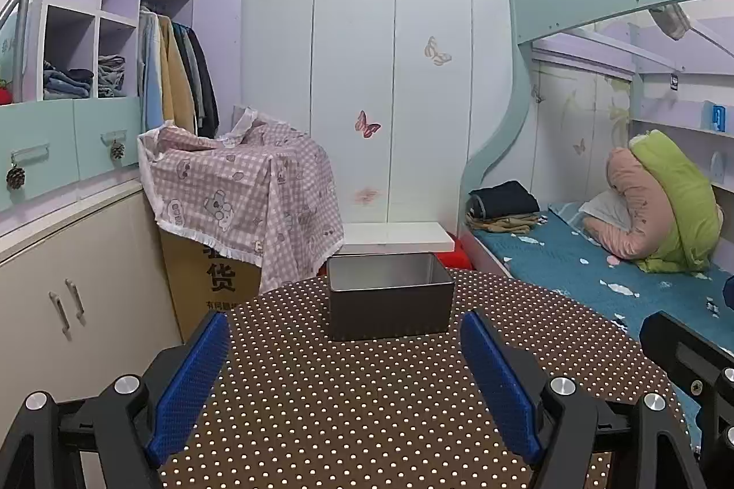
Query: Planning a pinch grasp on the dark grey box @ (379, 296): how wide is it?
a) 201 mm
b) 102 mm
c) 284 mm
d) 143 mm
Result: d)
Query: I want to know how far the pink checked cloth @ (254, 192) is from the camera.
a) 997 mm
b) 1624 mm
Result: a)
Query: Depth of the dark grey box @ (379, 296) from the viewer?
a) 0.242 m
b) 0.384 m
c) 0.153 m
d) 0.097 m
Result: b)
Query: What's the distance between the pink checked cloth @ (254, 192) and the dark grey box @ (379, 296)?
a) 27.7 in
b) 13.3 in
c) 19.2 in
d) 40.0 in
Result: a)
